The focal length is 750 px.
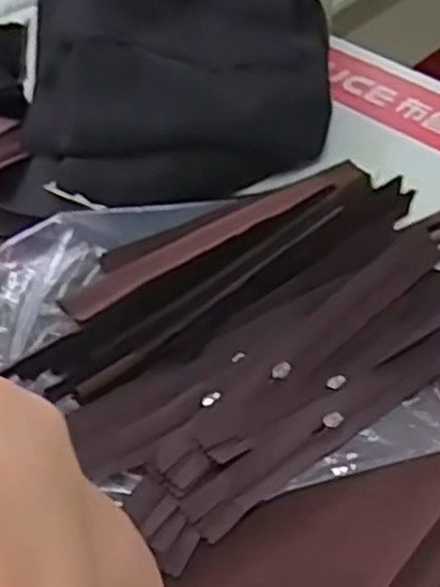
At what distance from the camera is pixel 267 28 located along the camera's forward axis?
609 mm

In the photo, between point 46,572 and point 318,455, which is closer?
point 46,572

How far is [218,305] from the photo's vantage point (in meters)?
0.445

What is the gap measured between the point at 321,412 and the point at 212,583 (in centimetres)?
11.3

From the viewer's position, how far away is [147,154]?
551 mm

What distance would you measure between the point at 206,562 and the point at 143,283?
0.171 metres

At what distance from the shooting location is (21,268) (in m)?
0.467

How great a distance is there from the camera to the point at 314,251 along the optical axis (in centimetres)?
46.6

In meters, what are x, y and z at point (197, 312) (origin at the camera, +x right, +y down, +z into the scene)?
(-0.013, 0.012, 0.441)

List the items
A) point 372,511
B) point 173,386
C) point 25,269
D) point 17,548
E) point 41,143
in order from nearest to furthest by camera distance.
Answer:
point 17,548 < point 372,511 < point 173,386 < point 25,269 < point 41,143

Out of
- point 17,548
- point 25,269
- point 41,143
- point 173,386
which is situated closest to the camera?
point 17,548

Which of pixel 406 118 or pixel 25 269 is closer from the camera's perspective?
pixel 25 269

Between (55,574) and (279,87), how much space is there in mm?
512

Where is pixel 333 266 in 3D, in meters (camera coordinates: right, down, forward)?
(0.068, -0.015, 0.458)

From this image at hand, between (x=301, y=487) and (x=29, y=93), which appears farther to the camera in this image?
(x=29, y=93)

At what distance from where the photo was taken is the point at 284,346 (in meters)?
0.432

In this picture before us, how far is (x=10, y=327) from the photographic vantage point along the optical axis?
1.476 feet

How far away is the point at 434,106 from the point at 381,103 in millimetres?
41

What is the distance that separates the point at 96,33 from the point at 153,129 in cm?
9.0

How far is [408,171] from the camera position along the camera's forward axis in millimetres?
549

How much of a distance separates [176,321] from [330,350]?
3.55 inches

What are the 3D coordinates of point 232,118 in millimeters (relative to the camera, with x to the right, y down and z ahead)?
(9, -122, 570)

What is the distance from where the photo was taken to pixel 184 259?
464mm
